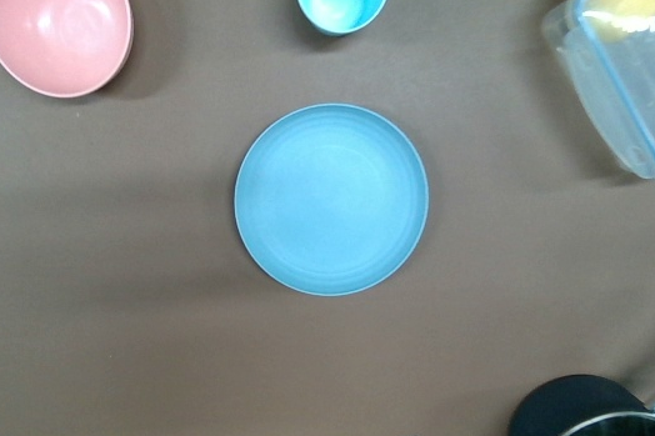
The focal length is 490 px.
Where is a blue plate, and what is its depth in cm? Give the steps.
Position in the image: (333, 191)
Opposite edges: (235, 199), (428, 199)
Size in pixels = 428 - 235 = 193 px
True size ~ 20.3 cm
Depth = focal length * true size / size in pixels = 490 * 20.3 / 193 = 51.5 cm
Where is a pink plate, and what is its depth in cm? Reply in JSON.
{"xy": [55, 23], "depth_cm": 46.7}
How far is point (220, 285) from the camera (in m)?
0.55
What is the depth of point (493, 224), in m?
0.52
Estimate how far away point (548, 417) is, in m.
0.53
